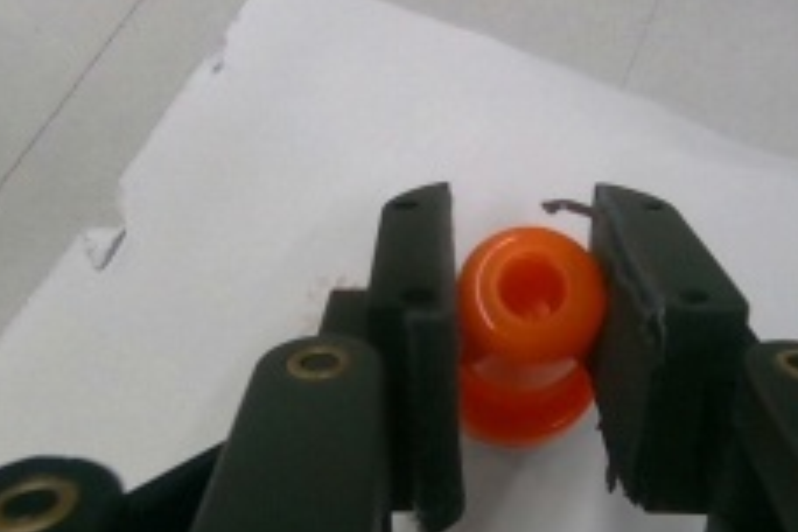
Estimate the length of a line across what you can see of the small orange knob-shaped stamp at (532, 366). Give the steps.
Physical size ≈ 3.1 cm
Endpoints: (532, 229), (532, 442)
Apparent size = 442 - 229 = 213 px
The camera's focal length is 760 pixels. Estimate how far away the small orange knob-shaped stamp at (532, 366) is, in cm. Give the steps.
Distance = focal length · physical size / apparent size = 760 · 3.1 / 213 = 11.1 cm
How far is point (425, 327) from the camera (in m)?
0.078
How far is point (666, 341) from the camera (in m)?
0.080
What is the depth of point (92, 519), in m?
0.057
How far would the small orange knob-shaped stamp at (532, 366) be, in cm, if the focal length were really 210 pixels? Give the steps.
Distance = focal length · physical size / apparent size = 210 · 3.1 / 213 = 3.1 cm
